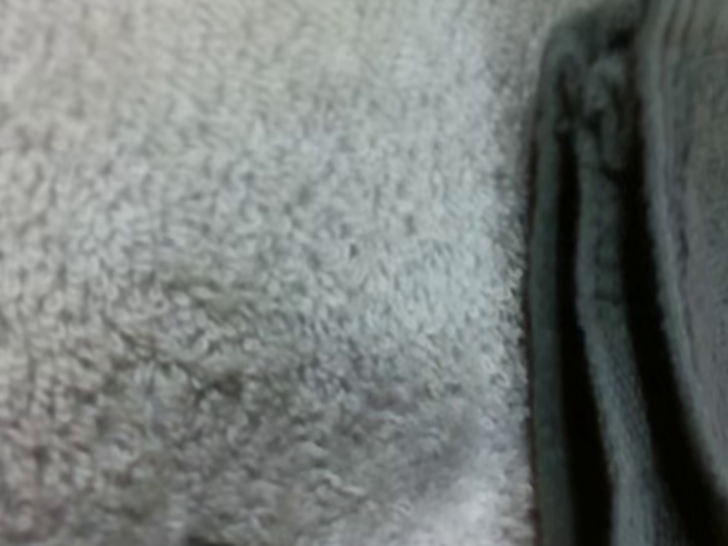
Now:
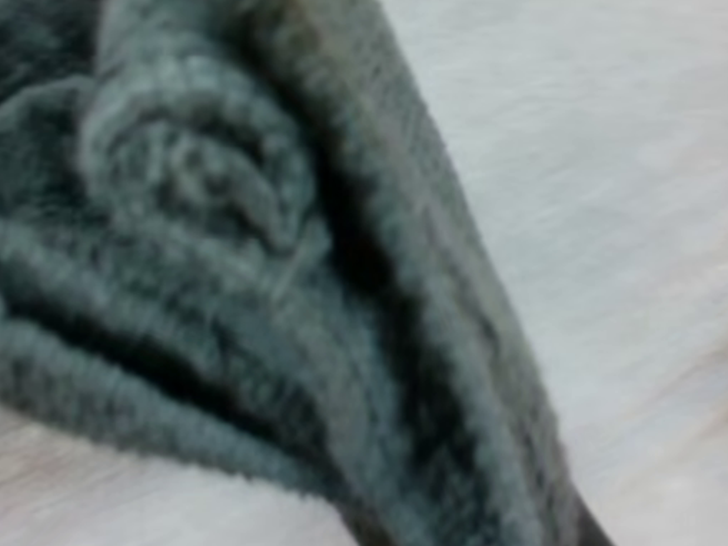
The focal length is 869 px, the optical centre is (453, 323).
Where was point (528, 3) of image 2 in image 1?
out of view
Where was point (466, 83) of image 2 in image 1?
out of view
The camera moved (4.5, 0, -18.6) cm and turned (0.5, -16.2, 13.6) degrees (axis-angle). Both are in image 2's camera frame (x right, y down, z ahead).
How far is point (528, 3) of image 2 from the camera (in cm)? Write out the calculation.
Same point in image 1: out of view, so can't triangulate
Depth by eye ≈ 32.8 cm
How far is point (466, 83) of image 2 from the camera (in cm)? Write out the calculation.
Same point in image 1: out of view, so can't triangulate
Depth by eye ≈ 31.4 cm
